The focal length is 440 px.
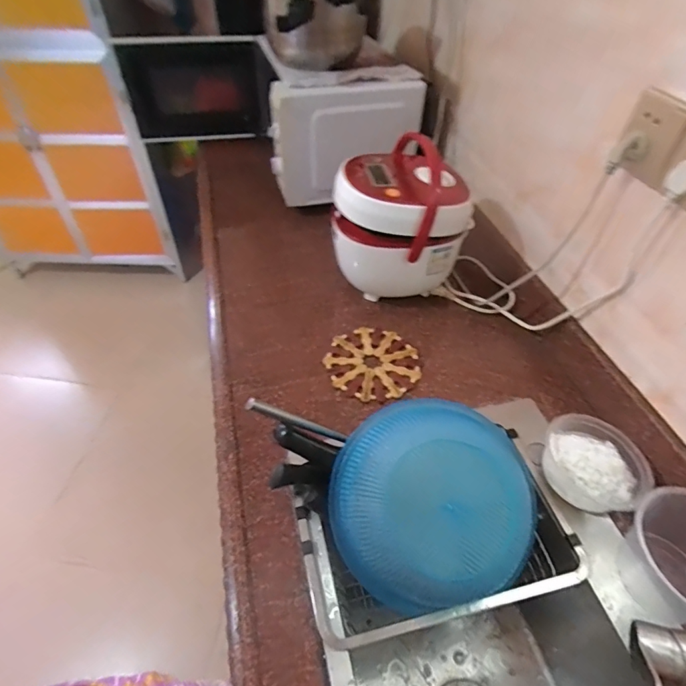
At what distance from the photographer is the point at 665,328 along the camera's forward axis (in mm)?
562

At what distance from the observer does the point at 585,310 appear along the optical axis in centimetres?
69.5

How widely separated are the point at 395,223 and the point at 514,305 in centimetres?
29.9

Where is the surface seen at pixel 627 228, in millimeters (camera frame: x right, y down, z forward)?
(389, -156, 598)

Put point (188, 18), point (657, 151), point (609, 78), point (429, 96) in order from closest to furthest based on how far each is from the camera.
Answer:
point (657, 151) < point (609, 78) < point (429, 96) < point (188, 18)

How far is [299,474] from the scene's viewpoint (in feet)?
1.88

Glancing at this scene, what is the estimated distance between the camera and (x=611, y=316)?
0.65 meters

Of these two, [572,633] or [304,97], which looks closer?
[572,633]

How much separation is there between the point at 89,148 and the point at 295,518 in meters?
1.46

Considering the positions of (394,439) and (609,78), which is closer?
(394,439)

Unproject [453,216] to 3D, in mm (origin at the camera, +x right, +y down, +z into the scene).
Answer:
(178, -204, 702)

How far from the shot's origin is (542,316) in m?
0.79

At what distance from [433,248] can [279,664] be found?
1.991 ft

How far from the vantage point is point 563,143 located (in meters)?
0.68

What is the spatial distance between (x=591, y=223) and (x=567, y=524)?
1.342 ft

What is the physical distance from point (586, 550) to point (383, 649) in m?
0.32

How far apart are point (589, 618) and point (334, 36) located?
3.666 ft

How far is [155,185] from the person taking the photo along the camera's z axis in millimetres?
1708

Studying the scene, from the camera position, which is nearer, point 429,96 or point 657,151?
point 657,151

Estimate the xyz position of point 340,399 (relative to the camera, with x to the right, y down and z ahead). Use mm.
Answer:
(-4, 89, 693)

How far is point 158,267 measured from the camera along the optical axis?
185.2 cm

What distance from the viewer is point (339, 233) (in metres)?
0.75

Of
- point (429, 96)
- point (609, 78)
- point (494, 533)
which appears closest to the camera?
point (494, 533)
